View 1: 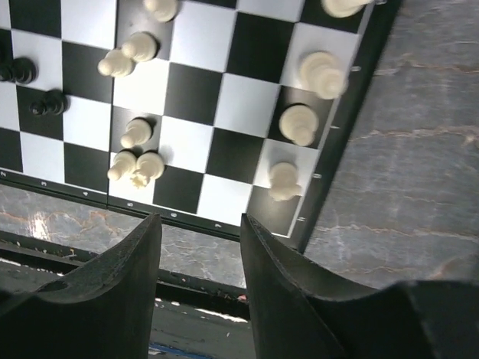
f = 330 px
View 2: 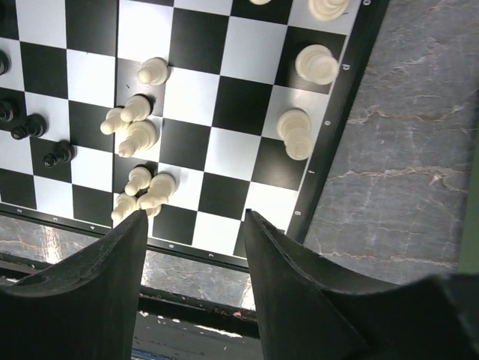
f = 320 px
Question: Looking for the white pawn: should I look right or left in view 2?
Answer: right

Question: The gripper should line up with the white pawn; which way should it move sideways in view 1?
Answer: left

